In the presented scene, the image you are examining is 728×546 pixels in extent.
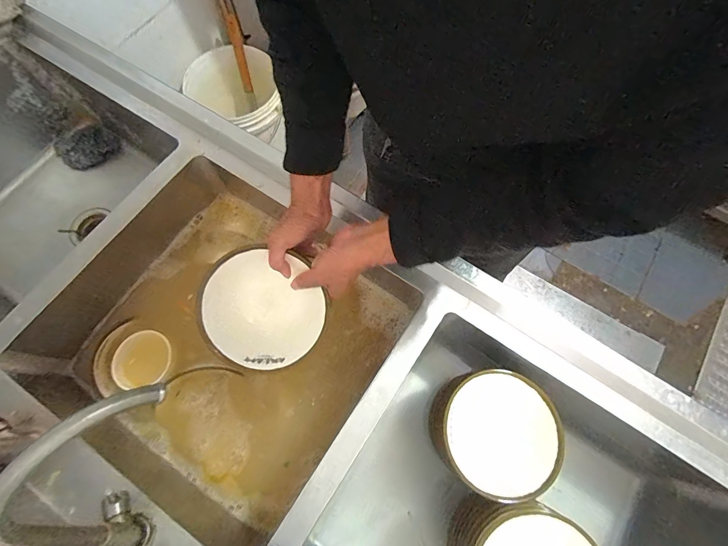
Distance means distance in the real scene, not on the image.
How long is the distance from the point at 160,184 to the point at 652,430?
2.919 feet

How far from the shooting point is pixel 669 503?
0.607 meters

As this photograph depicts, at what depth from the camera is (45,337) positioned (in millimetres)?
615

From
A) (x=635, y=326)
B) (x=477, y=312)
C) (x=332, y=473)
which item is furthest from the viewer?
(x=635, y=326)

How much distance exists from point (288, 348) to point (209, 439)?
266mm

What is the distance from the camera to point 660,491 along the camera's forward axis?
0.628 metres

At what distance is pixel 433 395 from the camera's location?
0.783 metres

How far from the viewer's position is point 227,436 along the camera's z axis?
0.647 metres

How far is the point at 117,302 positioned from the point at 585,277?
4.879 feet

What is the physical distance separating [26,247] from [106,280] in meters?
0.539

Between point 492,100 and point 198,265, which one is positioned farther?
point 198,265

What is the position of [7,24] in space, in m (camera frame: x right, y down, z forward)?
(-0.773, -0.537, 0.798)

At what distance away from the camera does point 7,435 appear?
481 millimetres

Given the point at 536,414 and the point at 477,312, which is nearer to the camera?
the point at 477,312

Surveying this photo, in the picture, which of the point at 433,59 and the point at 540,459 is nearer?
the point at 433,59

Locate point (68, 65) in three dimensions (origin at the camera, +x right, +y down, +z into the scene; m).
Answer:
(-0.726, -0.510, 0.903)

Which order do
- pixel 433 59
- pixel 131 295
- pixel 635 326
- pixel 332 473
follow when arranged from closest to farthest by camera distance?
pixel 433 59 → pixel 332 473 → pixel 131 295 → pixel 635 326

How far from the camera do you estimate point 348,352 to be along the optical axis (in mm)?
700

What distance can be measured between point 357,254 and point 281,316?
166 millimetres

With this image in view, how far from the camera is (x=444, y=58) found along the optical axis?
0.387 meters

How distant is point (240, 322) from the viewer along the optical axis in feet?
1.735

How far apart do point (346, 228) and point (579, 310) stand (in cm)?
121.0

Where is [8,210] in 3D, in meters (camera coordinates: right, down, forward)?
(-0.904, -0.160, 0.939)
